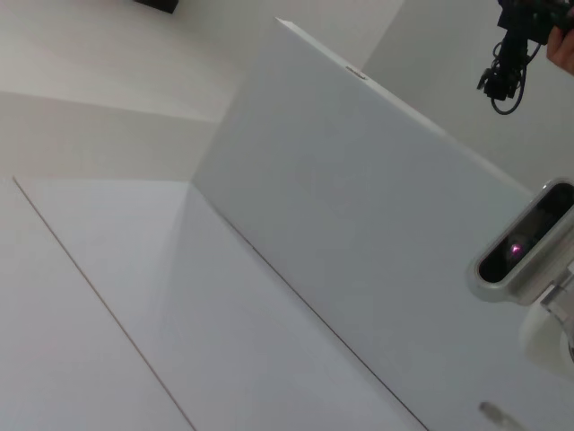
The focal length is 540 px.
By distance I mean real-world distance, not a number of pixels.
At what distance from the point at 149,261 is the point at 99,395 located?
0.272 meters

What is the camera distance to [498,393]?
0.779 metres

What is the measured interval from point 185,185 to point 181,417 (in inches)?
21.40

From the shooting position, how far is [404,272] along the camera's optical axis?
2.793ft

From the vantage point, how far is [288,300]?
3.107ft

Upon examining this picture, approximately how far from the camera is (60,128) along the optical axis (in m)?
1.051

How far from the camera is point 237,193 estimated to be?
40.69 inches

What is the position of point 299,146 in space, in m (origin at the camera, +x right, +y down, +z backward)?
(0.032, -0.124, -0.950)

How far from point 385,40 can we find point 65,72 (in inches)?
34.99

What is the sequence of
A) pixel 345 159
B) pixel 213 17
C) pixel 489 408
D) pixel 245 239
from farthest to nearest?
1. pixel 213 17
2. pixel 245 239
3. pixel 345 159
4. pixel 489 408

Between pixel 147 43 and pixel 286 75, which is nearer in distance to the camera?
pixel 286 75

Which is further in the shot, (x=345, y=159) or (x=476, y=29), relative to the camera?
(x=476, y=29)

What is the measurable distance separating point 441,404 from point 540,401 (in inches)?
5.42

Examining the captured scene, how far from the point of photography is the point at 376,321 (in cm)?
88.1

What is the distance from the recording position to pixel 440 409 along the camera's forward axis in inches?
32.47

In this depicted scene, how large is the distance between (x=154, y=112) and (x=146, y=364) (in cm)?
78.8

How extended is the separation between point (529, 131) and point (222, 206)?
0.825 metres

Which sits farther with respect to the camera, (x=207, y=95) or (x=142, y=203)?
(x=207, y=95)

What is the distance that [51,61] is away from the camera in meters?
1.283

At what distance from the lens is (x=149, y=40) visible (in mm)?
1788

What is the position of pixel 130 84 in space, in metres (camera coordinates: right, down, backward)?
(-0.381, -0.338, -1.395)

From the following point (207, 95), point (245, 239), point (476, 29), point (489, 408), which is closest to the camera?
point (489, 408)

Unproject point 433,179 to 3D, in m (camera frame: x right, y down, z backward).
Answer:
(0.229, -0.058, -0.820)
